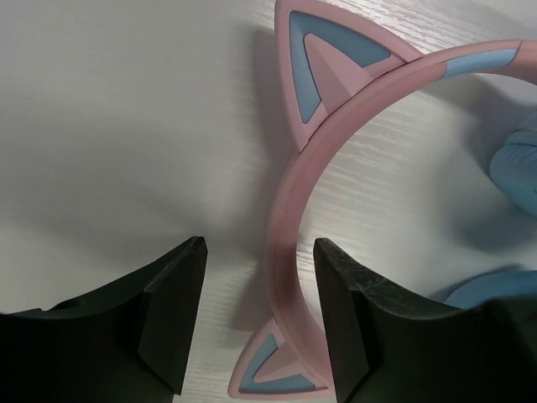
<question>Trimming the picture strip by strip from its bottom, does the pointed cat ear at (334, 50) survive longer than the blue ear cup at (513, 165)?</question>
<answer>yes</answer>
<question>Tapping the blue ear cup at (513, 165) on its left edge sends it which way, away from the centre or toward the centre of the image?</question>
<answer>away from the centre</answer>
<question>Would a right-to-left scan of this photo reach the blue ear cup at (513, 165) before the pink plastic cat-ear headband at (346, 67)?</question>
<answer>yes</answer>
